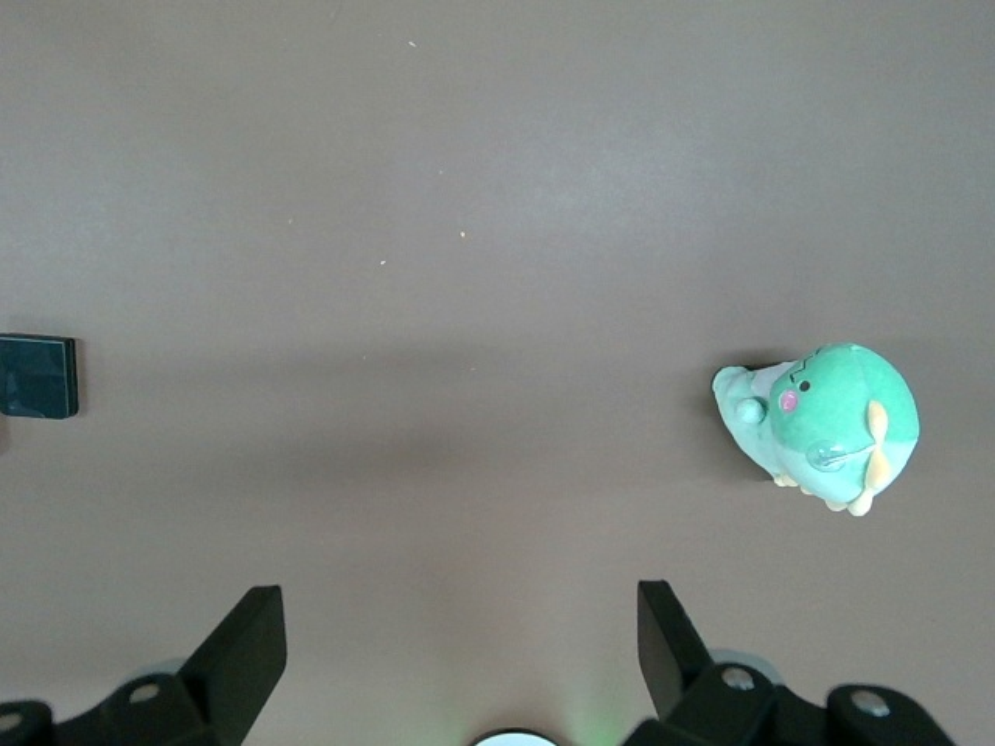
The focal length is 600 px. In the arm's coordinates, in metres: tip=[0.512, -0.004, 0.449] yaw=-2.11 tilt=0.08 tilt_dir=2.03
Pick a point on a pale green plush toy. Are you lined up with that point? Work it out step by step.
Pale green plush toy: at (827, 420)
Going straight down, the gripper lands at: (504, 354)
Gap right in the picture ≈ 0.244 m
Gap up in the picture ≈ -0.026 m
Picture right, in the arm's axes = (cos(yaw), sin(yaw)) = (cos(-2.11), sin(-2.11)) = (-0.513, -0.858)
Picture up, in the arm's axes = (-sin(yaw), cos(yaw)) = (0.858, -0.513)
Move = gap right × picture right + gap up × picture up = 0.244 × (-0.513, -0.858) + (-0.026) × (0.858, -0.513) = (-0.147, -0.196) m
Target = tip + move = (0.512, -0.004) + (-0.147, -0.196) = (0.365, -0.200) m
Distance to move = √((-0.147)² + (-0.196)²) = 0.245 m
Lined up (within 0.02 m)? 0.245 ≥ 0.02, so no
